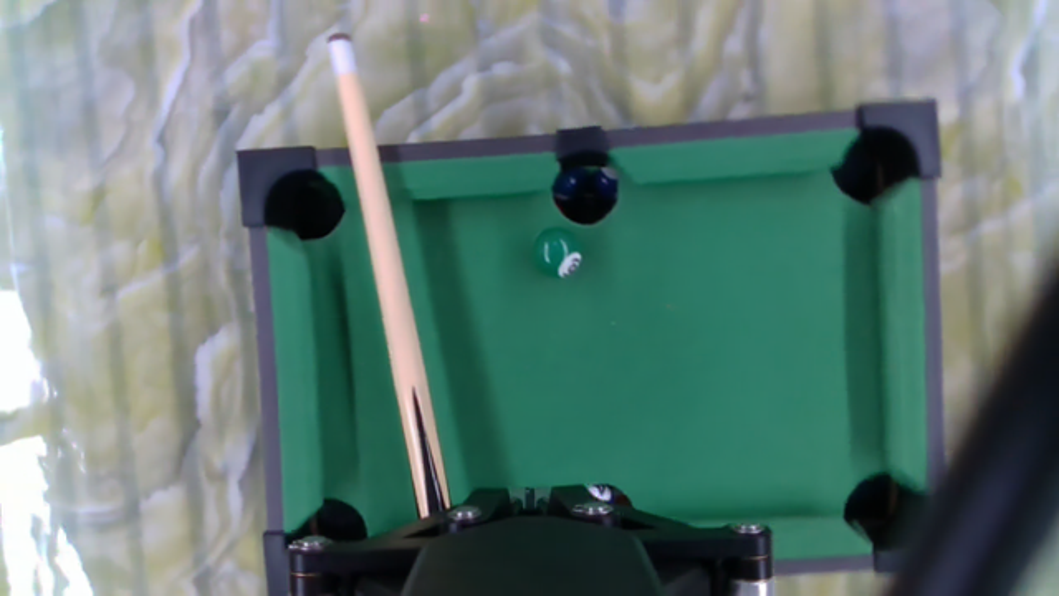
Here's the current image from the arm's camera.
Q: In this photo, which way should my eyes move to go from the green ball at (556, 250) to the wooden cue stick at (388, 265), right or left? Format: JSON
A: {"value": "left"}
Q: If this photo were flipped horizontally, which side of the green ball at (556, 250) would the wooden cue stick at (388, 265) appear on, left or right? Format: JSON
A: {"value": "right"}
